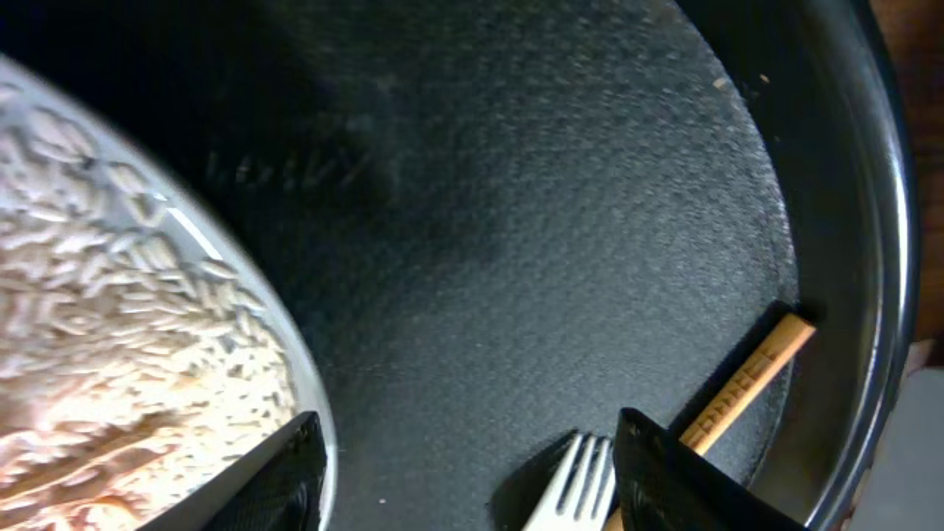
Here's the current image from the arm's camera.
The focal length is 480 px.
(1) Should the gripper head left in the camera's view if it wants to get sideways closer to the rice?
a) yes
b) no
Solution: a)
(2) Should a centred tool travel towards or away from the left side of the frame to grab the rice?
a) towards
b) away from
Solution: a)
